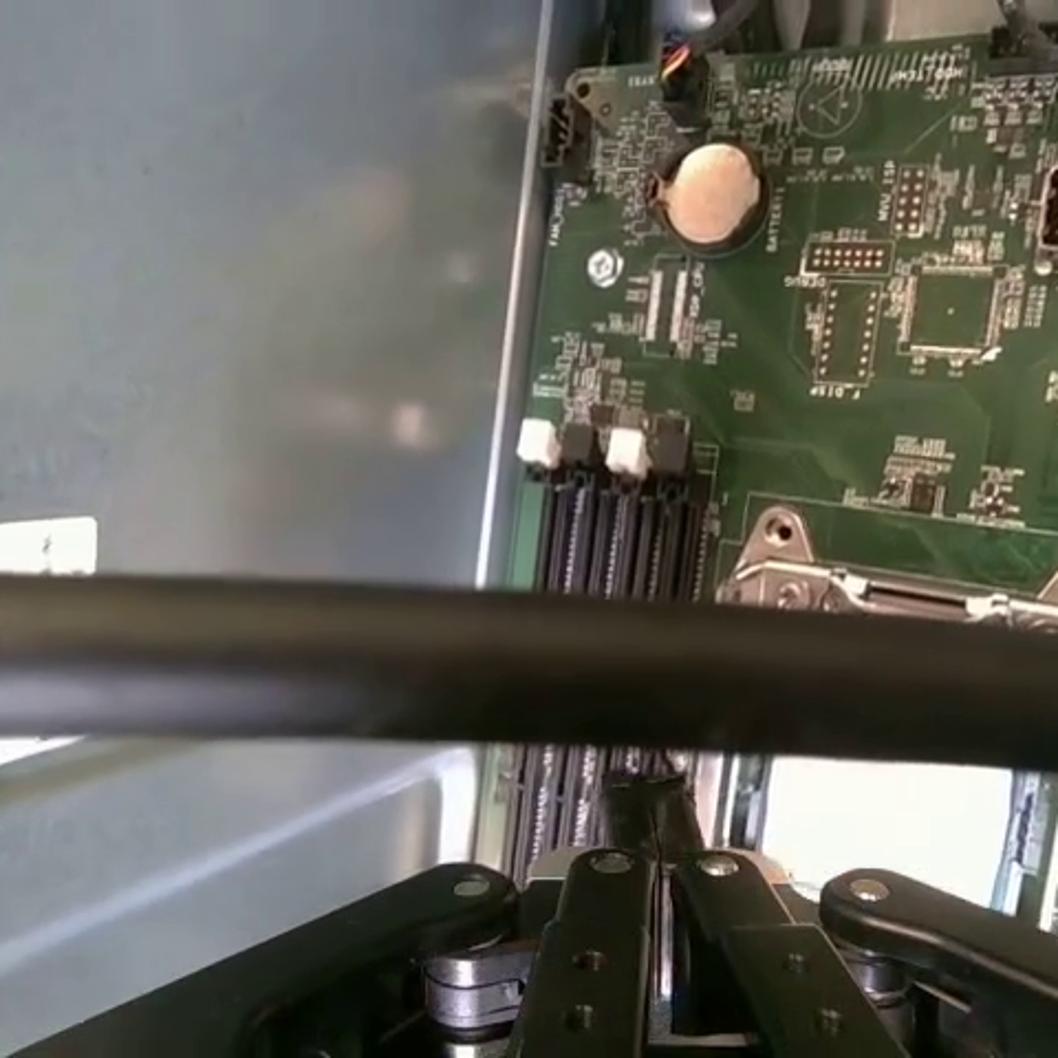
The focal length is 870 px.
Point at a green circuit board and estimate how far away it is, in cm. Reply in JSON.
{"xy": [977, 408], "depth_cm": 16.0}
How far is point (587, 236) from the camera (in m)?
0.193
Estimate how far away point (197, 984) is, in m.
0.086
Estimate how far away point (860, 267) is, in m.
0.169
